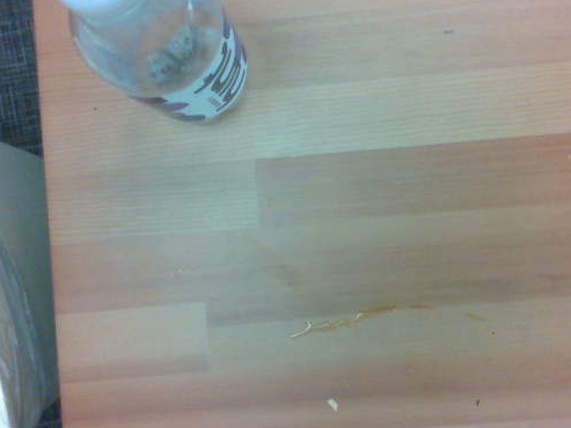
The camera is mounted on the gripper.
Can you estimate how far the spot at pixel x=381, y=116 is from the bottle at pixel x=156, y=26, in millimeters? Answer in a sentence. The bottle at pixel x=156, y=26 and the spot at pixel x=381, y=116 are 191 mm apart.
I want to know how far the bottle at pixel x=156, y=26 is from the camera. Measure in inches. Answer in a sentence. From the viewpoint of this photo, the bottle at pixel x=156, y=26 is 11.3 in away.
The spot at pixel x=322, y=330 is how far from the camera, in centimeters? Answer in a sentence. The estimated depth of the spot at pixel x=322, y=330 from the camera is 44.1 cm.
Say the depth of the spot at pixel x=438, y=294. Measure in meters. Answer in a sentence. The range from the camera to the spot at pixel x=438, y=294 is 0.436 m.
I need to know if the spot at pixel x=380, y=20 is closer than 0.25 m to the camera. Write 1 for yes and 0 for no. 0
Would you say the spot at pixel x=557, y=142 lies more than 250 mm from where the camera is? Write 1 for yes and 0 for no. 1
